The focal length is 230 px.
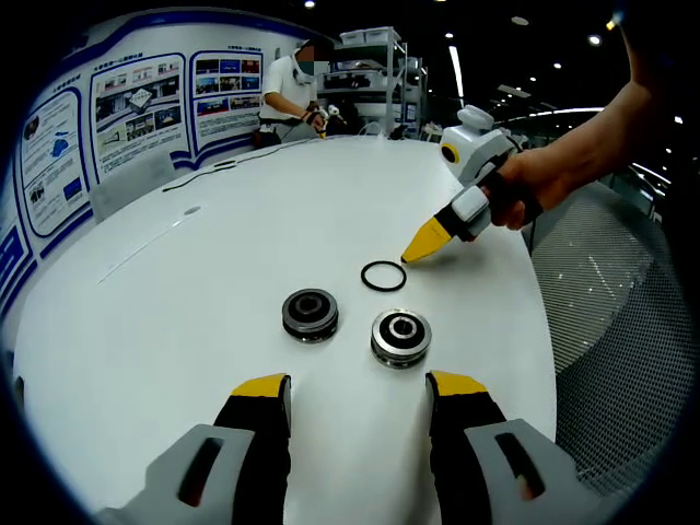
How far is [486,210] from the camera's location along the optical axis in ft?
0.641

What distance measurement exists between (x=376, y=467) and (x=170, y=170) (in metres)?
1.167

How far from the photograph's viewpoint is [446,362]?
146 millimetres

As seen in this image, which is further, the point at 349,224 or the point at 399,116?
the point at 399,116

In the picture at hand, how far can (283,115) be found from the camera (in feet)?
4.156

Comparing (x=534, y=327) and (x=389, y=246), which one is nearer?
(x=534, y=327)

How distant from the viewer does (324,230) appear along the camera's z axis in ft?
0.978

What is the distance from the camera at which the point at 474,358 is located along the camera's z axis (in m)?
0.147

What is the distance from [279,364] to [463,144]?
26.1 centimetres

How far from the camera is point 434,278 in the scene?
221 mm

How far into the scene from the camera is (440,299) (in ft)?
0.649

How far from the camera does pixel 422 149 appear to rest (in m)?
1.018

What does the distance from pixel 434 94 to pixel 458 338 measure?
6.083 m

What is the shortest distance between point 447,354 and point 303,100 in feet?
5.685

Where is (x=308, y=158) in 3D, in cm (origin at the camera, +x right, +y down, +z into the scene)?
(-16.1, -39.0, 73.9)

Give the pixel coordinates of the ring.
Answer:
[366,276]

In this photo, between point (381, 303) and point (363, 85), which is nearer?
point (381, 303)

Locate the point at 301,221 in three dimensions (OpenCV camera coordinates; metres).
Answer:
(-0.076, -0.067, 0.320)
